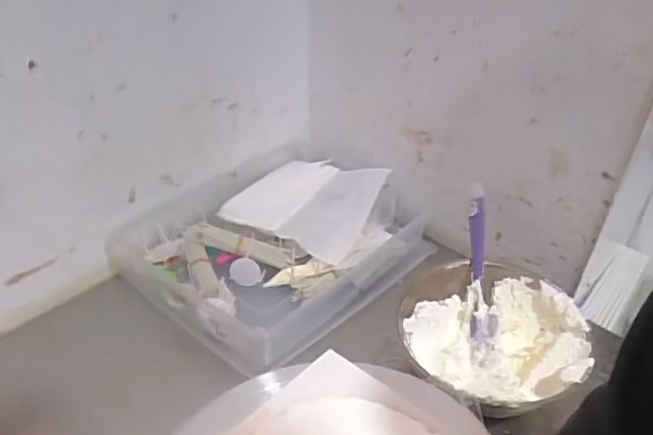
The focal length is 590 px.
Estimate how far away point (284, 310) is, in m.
0.78
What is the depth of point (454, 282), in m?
0.64
